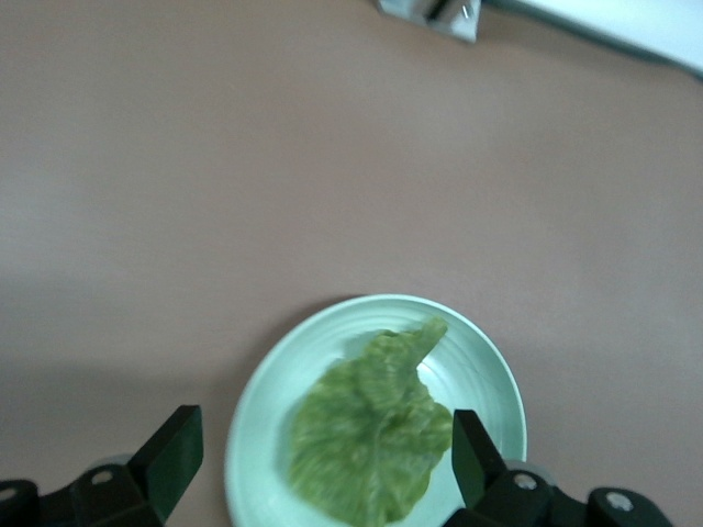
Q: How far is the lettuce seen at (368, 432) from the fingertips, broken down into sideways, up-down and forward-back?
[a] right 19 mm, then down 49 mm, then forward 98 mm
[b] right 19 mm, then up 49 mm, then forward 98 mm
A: [a]
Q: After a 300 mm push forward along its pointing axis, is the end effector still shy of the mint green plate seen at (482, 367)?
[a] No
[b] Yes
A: [a]
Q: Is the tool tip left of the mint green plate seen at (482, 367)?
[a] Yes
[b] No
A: [a]
